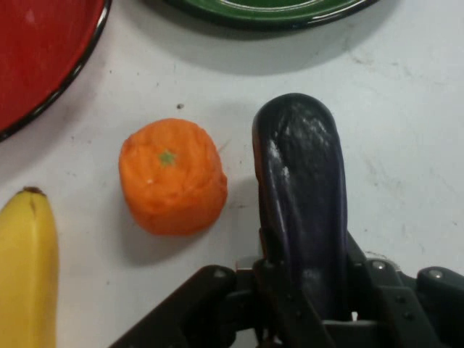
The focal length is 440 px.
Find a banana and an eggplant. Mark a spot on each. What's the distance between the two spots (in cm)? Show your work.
Banana: pixel (27, 231), depth ≈ 23.3 cm
Eggplant: pixel (297, 148), depth ≈ 16.6 cm
Gap across the image ≈ 13.8 cm
Depth gap = 23.3 − 16.6 = 6.7 cm
Total distance = √(gap across the image² + depth gap²) = √(13.8² + 6.7²) = 15.3 cm
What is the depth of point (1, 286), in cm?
22.1
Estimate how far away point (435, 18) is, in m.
0.298
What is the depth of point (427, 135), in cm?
27.3
